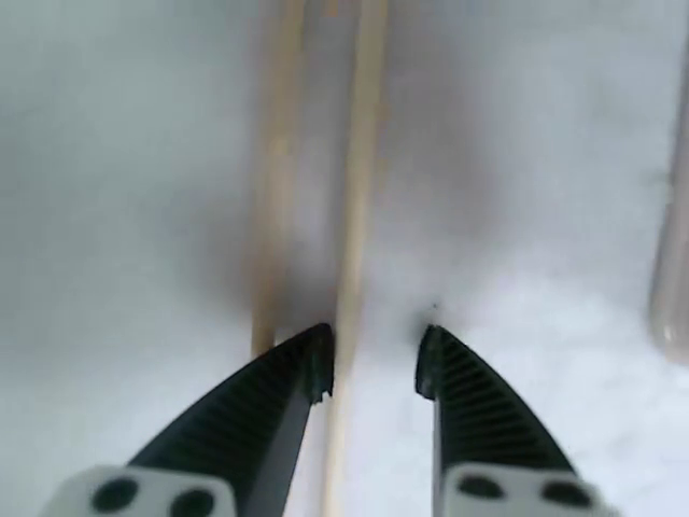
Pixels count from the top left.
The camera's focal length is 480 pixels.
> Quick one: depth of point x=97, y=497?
That's 7 centimetres.
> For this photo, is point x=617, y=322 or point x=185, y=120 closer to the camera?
Point x=185, y=120 is nearer.
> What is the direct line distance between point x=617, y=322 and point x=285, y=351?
Just about 10 centimetres.
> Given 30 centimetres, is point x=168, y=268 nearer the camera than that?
Yes.
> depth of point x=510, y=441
9 centimetres, roughly.
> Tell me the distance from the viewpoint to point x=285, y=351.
12 centimetres or so.
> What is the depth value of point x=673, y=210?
Somewhere near 14 centimetres.
